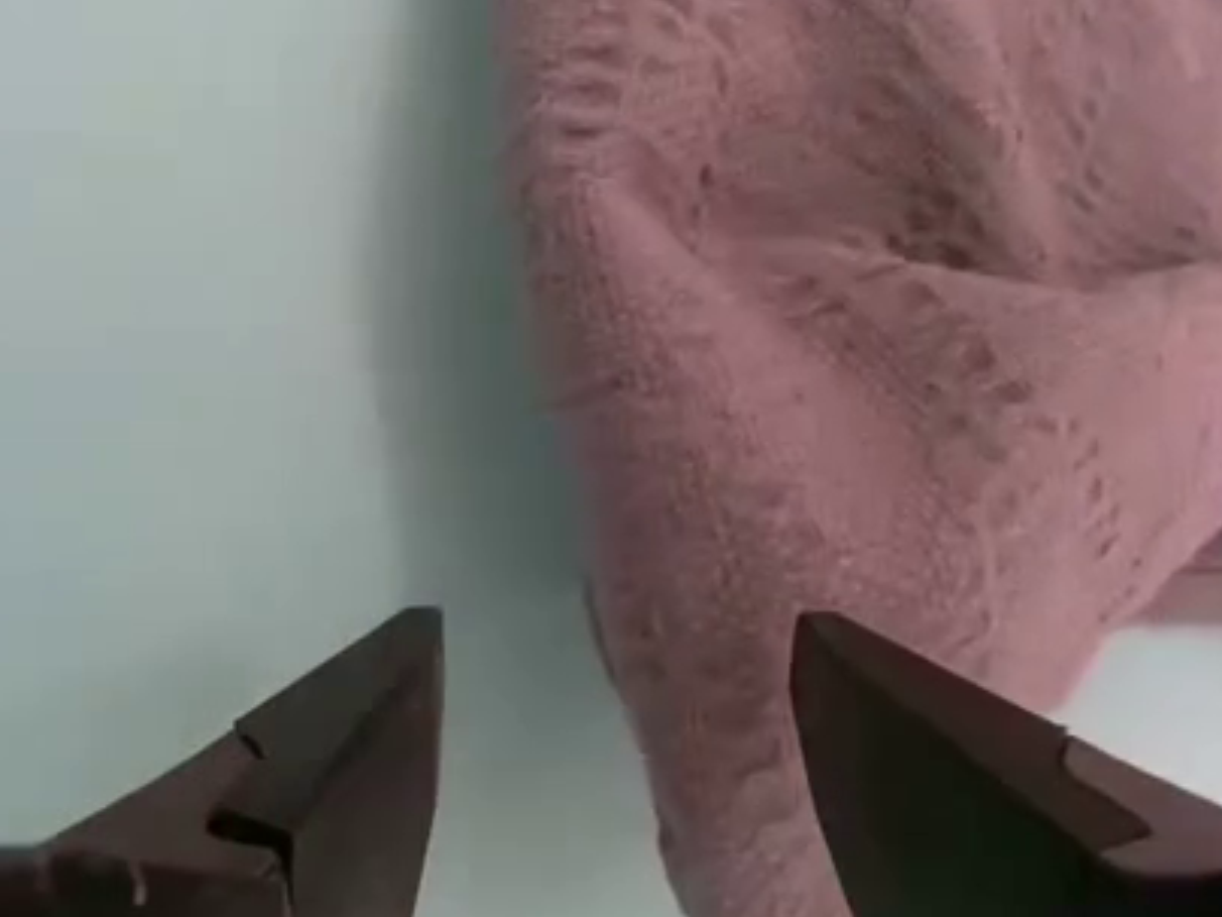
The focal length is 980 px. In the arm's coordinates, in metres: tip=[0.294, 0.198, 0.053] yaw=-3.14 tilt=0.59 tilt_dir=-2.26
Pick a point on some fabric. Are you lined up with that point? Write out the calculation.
Fabric: at (1011, 240)
Spot straight below the gripper: (448, 623)
Offset right in the picture: about 0.103 m
Offset up in the picture: about 0.072 m
Picture right, in the arm's axes = (cos(yaw), sin(yaw)) = (cos(-3.14), sin(-3.14)) = (-1.000, -0.002)
Picture up, in the arm's axes = (-sin(yaw), cos(yaw)) = (0.002, -1.000)
Move = offset right * picture right + offset up * picture up = 0.103 * (-1.000, -0.002) + 0.072 * (0.002, -1.000) = (-0.103, -0.072) m
Target = tip + move = (0.294, 0.198) + (-0.103, -0.072) = (0.191, 0.126) m
Length of the move = sqrt((-0.103)^2 + (-0.072)^2) = 0.126 m
Lined up (within 0.02 m)? 0.126 >= 0.02, so no
